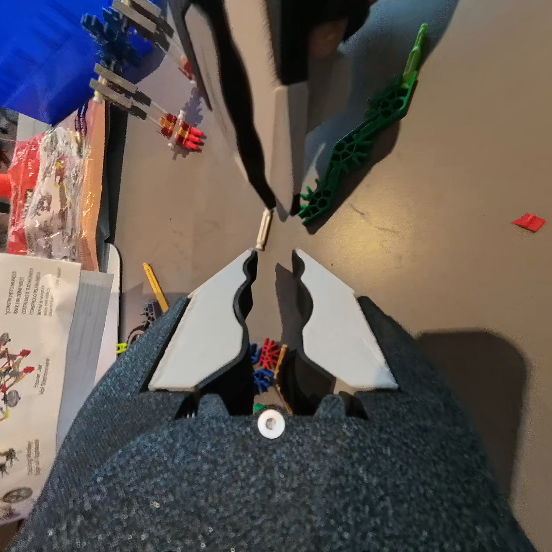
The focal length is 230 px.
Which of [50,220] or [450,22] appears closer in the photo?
[450,22]

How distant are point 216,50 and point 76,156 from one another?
313 mm

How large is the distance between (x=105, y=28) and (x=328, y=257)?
21.6cm

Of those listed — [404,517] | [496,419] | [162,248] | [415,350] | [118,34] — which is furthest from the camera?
[162,248]

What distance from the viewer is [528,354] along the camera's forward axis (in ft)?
0.366

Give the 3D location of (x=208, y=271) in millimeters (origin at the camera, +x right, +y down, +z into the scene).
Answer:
(-60, -4, 208)

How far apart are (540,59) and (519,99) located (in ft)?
0.063

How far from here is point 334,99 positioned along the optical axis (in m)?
0.121

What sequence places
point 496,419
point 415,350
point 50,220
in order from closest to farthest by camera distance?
point 415,350 < point 496,419 < point 50,220

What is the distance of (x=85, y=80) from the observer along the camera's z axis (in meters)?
0.303

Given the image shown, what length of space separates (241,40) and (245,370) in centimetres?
12.5

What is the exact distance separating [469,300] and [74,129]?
0.458m

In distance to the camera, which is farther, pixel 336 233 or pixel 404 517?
pixel 336 233

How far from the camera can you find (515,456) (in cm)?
11.2

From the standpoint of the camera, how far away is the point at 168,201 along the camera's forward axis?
23.9 cm

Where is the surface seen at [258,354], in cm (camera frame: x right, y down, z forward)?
(-1.3, 6.0, 17.7)

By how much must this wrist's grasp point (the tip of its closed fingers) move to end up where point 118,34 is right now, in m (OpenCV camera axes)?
(-0.109, -0.152, 0.009)

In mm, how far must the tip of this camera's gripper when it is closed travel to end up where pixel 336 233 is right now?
44

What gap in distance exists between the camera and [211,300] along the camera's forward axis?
0.093m

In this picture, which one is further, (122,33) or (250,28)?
(122,33)

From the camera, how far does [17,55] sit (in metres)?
0.262

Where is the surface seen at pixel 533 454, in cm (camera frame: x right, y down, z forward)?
(12.1, 8.4, 10.9)

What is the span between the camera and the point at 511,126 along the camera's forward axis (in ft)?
0.391

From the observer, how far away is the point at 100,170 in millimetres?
264

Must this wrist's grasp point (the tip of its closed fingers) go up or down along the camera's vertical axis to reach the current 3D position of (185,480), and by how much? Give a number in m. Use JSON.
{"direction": "down", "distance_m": 0.054}

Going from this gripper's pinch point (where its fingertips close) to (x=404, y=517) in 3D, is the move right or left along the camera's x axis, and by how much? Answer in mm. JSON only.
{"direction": "right", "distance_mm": 22}

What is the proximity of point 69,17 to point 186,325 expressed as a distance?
35.0 centimetres
